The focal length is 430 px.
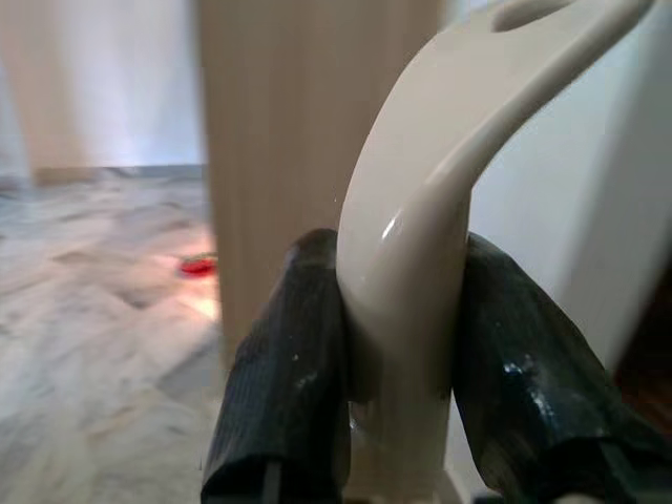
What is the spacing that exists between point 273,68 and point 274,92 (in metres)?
0.044

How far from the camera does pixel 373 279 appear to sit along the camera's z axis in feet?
0.203

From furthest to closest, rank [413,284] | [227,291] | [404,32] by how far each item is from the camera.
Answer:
[227,291] > [404,32] > [413,284]

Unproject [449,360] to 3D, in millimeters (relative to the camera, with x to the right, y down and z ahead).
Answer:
(19, 20, 71)

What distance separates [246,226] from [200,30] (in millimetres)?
389

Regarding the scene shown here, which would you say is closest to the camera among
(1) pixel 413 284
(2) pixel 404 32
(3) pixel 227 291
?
(1) pixel 413 284

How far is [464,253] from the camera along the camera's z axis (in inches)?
2.52

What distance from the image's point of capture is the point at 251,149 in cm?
85.6

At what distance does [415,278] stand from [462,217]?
0.036ft

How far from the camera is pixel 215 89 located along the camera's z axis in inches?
31.96

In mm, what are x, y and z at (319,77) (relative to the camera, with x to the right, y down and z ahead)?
(-33, -328, 834)

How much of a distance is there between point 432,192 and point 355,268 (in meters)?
0.016

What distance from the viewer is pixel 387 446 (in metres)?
0.079

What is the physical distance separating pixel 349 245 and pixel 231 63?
83.7cm

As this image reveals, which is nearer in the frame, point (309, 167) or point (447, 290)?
point (447, 290)

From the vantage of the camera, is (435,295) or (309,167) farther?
(309,167)

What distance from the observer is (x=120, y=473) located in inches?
36.12

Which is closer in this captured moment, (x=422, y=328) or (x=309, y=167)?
(x=422, y=328)

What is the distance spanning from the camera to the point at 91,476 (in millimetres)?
906

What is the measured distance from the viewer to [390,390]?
7.1 centimetres

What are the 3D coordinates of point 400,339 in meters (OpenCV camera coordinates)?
(0.010, 0.015, 0.065)

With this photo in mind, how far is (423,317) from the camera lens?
63 mm
